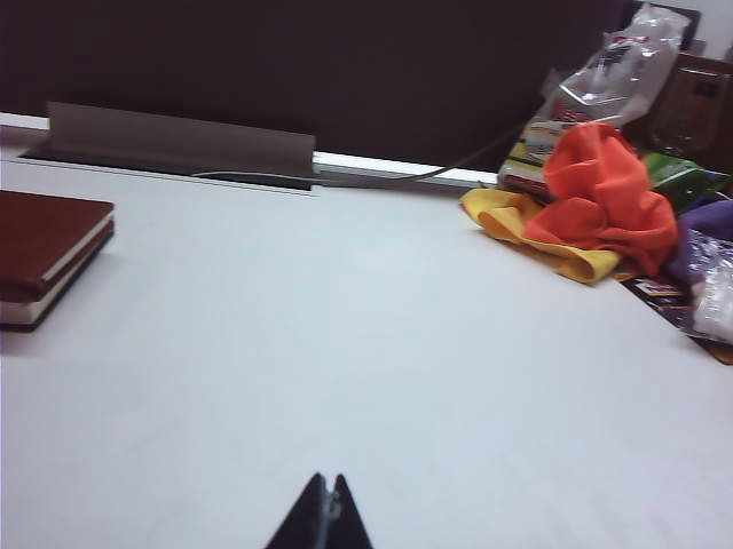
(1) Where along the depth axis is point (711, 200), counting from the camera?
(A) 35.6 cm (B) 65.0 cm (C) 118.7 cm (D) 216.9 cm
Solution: B
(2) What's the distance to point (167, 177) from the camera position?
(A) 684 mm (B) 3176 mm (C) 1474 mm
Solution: A
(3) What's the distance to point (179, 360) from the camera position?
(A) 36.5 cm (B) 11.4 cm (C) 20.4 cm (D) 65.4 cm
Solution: A
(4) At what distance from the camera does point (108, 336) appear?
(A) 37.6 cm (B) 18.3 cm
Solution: A
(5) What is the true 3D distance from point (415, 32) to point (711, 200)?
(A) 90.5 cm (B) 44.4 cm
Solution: B
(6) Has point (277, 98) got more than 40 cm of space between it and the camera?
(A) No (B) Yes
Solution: B
